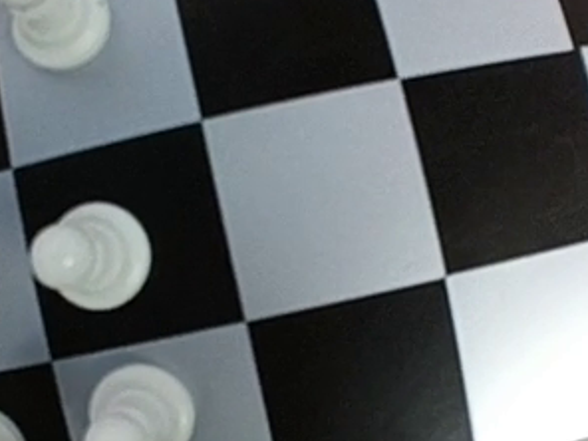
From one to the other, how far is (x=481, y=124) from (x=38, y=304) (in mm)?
76

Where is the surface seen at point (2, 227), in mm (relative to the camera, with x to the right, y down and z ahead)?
(-46, 1, 100)

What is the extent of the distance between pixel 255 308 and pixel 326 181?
0.022 m

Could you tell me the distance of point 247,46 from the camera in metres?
0.103

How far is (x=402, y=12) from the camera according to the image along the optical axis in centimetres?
10.4

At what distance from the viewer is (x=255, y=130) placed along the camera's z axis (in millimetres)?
102

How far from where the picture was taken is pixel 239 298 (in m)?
0.100

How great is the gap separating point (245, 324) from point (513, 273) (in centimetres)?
4.3

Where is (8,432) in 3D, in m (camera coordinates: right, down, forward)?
(-0.044, 0.033, 0.093)

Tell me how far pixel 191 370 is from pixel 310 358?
18 mm

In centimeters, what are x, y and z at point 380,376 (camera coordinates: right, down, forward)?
(1.3, 2.4, 10.0)

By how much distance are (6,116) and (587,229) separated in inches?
3.78

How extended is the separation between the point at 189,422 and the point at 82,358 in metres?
0.020

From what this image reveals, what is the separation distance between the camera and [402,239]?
0.102 metres

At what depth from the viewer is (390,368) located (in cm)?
10.0

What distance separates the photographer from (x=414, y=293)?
101 mm

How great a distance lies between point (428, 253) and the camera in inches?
4.00

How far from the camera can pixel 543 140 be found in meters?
0.103
